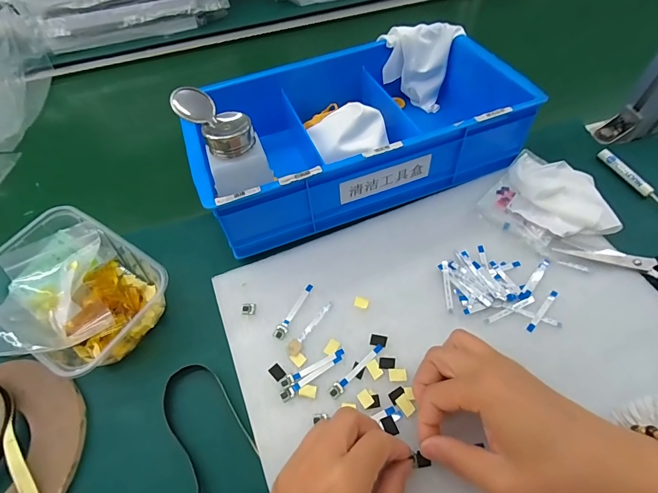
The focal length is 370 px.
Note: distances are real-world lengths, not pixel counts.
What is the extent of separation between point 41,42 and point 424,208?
26.56 inches

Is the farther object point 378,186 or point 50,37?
point 50,37

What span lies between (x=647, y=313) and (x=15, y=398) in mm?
557

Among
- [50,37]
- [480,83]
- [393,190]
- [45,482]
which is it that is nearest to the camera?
[45,482]

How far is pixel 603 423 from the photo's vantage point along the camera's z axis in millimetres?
230

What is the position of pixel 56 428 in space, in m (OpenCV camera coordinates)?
(-0.225, 0.151, 0.304)

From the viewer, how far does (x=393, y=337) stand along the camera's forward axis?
0.329 m

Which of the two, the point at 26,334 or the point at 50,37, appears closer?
the point at 26,334

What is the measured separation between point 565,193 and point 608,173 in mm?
94

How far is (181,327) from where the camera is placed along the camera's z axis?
359mm

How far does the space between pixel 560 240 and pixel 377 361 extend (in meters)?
0.218

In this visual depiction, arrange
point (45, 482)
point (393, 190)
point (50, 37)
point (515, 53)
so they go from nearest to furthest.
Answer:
point (45, 482), point (393, 190), point (50, 37), point (515, 53)

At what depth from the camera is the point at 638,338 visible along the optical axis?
316 millimetres

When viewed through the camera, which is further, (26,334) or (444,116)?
(444,116)

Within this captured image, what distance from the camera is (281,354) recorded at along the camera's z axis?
1.067ft

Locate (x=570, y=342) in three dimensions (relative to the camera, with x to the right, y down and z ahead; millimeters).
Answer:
(209, 83, 318)

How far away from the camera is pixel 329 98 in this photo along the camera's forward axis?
19.08 inches

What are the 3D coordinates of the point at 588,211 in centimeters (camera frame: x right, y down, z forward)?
(26.3, -3.5, 37.2)

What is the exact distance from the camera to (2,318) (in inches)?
12.50

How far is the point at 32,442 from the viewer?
0.982ft

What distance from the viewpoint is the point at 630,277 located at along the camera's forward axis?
13.53 inches

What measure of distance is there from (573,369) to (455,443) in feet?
0.438

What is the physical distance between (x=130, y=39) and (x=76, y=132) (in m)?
0.208
